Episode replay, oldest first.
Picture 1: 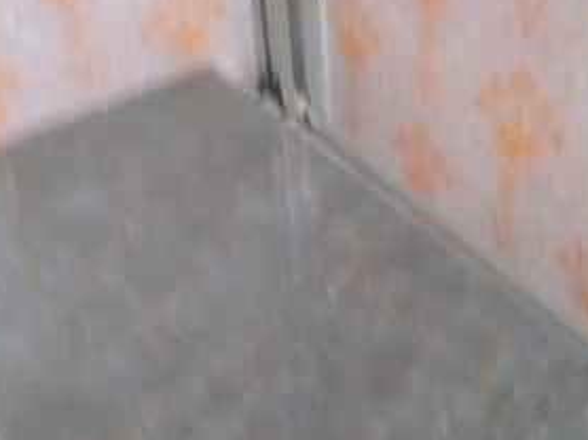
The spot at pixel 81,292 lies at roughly 39.1 cm from the camera.
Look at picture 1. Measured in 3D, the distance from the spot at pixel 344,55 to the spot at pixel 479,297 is 22.2 cm.
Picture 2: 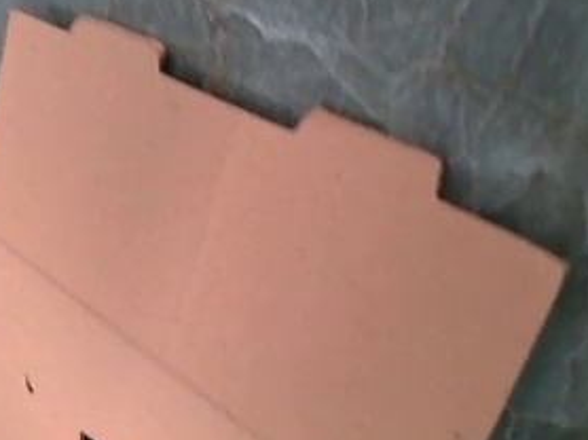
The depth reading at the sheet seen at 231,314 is 11.9 cm.
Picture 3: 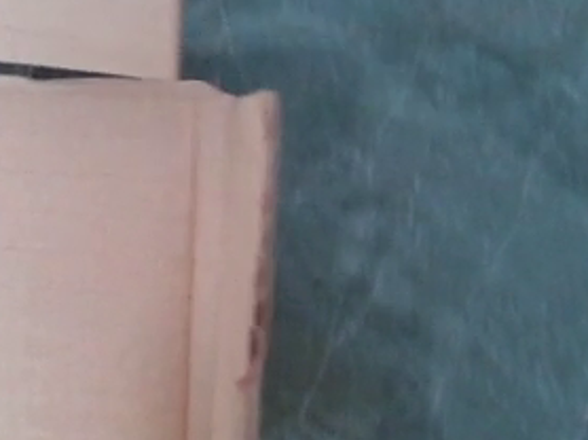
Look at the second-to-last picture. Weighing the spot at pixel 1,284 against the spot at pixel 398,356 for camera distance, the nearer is the spot at pixel 398,356.
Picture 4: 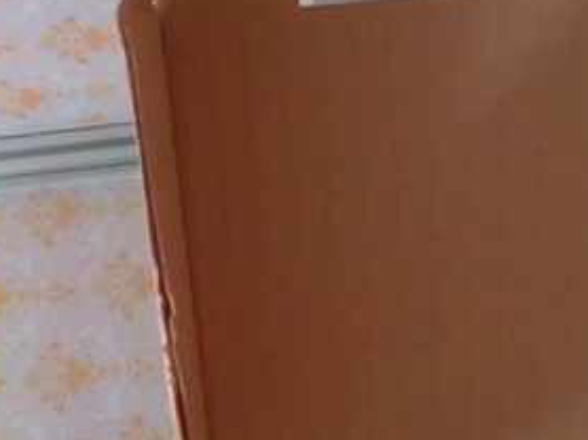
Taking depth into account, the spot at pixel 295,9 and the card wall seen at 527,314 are 4.9 cm apart.
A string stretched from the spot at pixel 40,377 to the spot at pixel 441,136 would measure 61.0 cm.
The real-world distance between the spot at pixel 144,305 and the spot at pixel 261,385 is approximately 59.1 cm.
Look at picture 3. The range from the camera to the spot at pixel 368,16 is 9.6 cm.
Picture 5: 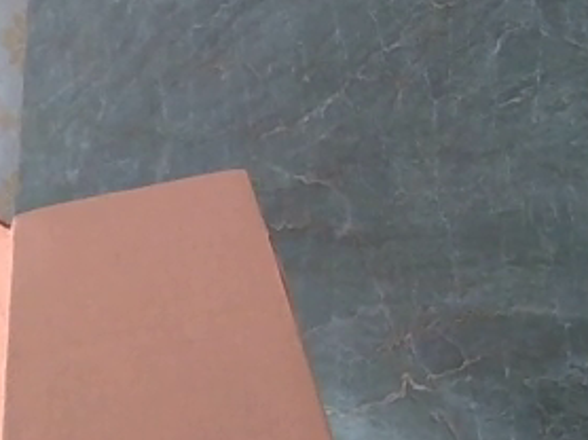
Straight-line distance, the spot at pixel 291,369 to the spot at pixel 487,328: 18.8 cm.
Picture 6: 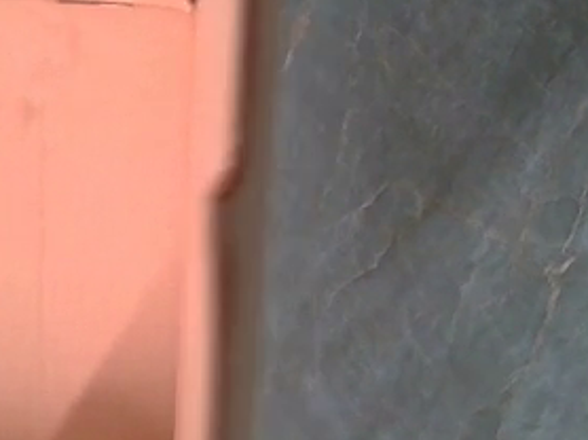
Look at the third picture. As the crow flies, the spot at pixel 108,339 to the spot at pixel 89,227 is 1.3 cm.
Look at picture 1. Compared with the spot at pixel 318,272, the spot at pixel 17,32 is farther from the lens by 9.5 cm.
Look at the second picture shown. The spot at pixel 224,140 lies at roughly 11.1 cm from the camera.
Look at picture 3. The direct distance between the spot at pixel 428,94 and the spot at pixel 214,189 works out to 2.7 cm.
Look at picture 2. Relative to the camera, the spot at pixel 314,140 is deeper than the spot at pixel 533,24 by 2.2 cm.
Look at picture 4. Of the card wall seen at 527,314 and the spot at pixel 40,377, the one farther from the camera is the spot at pixel 40,377.
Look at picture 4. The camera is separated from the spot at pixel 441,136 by 10.4 cm.
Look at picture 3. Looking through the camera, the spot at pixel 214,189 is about 9.1 cm away.
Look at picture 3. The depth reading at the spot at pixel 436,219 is 9.8 cm.
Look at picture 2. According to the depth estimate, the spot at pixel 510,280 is 8.7 cm from the camera.
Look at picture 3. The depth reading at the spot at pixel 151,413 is 9.4 cm.
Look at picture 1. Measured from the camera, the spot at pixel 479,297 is 37.2 cm away.
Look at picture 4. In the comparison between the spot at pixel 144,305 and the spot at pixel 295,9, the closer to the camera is the spot at pixel 295,9.
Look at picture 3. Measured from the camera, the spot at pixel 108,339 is 9.3 cm away.
